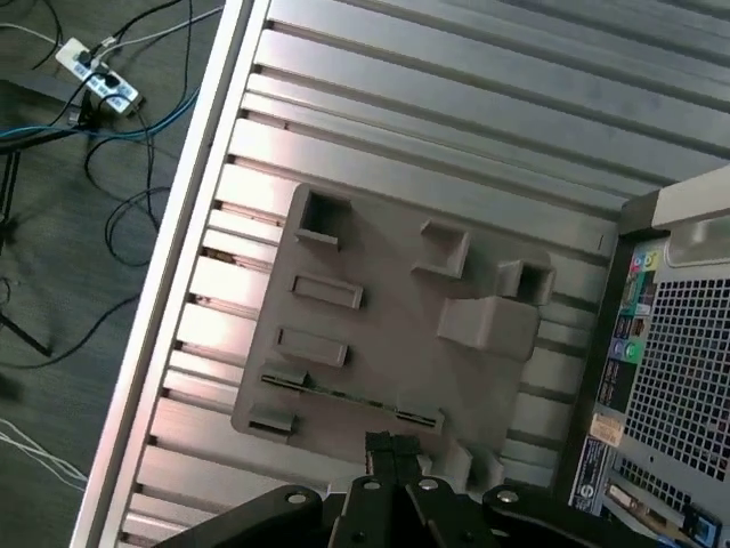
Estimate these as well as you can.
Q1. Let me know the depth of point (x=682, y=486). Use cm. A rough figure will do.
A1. 25 centimeters or so.

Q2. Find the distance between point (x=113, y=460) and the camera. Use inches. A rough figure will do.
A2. Roughly 14 inches.

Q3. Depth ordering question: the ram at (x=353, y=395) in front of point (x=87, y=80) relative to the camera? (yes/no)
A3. Yes

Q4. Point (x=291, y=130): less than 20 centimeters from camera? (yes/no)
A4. No

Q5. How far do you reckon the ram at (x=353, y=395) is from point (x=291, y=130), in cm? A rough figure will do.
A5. Looks like 23 centimeters.

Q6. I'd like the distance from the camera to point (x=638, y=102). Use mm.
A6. 382 millimeters from the camera.

